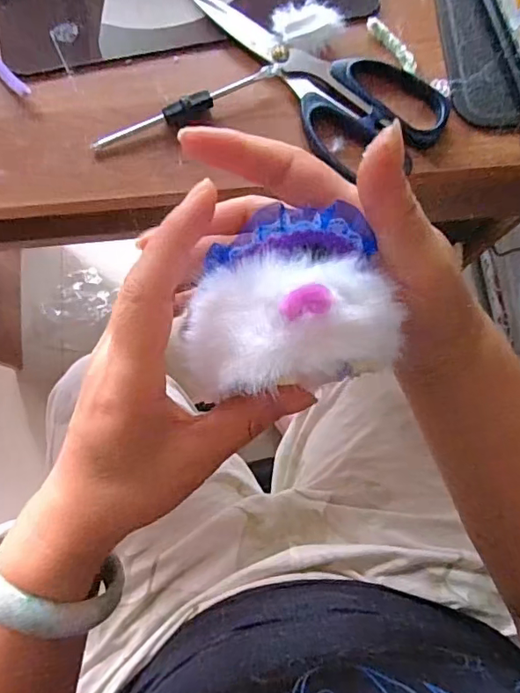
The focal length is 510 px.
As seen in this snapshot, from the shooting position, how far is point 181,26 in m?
0.321

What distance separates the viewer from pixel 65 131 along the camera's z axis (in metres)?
0.313

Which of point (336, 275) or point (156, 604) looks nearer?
point (336, 275)

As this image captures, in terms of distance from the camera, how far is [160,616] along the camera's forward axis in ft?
1.361

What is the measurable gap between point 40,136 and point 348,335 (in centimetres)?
24.6

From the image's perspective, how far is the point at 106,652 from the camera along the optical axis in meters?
0.408

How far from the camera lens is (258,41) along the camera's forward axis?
0.321 metres

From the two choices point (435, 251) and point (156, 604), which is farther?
point (156, 604)

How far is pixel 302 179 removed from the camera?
0.212 m

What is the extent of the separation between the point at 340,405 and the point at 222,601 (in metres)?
0.210

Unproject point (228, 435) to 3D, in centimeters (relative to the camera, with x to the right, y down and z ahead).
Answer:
(-1.3, 3.7, 21.2)

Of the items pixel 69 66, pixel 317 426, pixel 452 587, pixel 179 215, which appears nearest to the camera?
pixel 179 215

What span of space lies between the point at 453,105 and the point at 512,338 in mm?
716

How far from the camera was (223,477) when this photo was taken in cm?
50.7

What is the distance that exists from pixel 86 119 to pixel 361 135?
6.70 inches

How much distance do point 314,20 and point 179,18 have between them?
8.5cm

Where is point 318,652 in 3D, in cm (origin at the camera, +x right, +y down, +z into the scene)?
(3.3, 17.5, 29.3)

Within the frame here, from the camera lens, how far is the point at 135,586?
424 mm

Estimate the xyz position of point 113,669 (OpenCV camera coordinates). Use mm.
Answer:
(-117, 257, 403)

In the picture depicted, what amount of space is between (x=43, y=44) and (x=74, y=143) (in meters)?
0.071

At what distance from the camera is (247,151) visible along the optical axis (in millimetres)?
205

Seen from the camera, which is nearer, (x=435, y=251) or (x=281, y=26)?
(x=435, y=251)

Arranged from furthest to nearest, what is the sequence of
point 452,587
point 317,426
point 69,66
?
1. point 317,426
2. point 452,587
3. point 69,66
